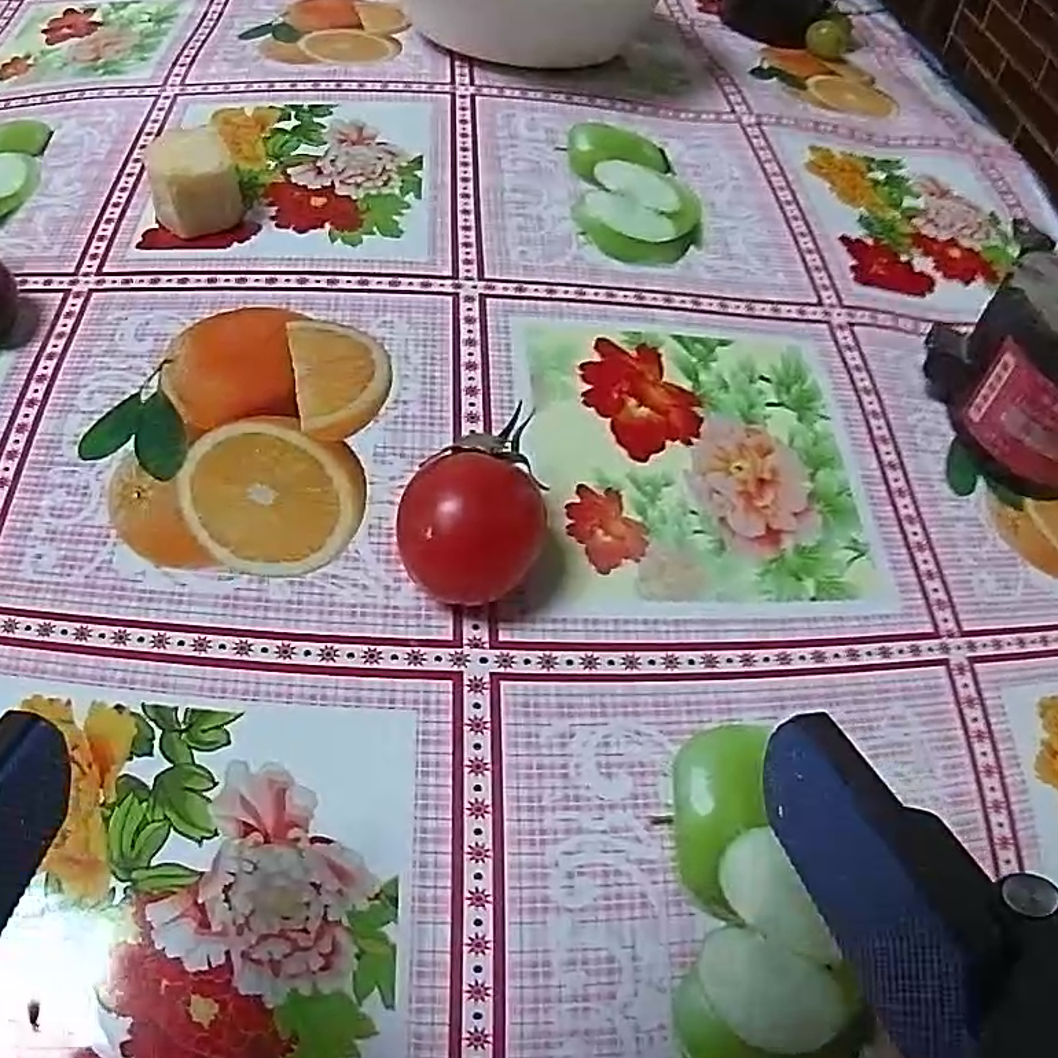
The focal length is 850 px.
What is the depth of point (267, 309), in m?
0.25
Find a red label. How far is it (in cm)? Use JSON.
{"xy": [1029, 426], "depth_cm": 19.8}
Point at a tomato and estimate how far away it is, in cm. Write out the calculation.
Position in the image: (473, 506)
Endpoints: (451, 448), (490, 601)
Span in pixels = √((490 - 451)² + (601 - 448)²) = 158 px
Actual span ≈ 3.4 cm
Distance from the camera = focal length · actual span / span in pixels = 850 · 3.4 / 158 = 18.3 cm
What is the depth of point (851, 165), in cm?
31.1
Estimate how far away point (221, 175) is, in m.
0.26
